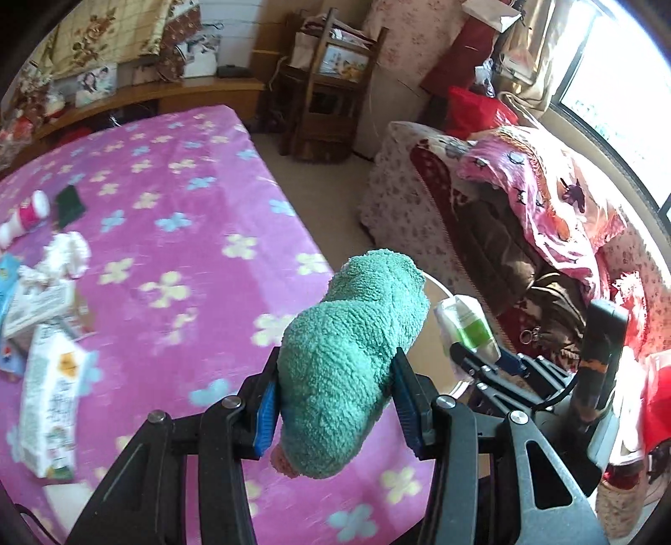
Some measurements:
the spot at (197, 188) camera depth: 308 mm
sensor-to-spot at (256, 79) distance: 1036 mm
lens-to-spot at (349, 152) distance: 1393 mm
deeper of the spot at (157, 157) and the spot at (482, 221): The spot at (482, 221)
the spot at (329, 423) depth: 84 mm
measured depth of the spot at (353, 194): 1247 mm
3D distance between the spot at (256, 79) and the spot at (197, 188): 1280 mm
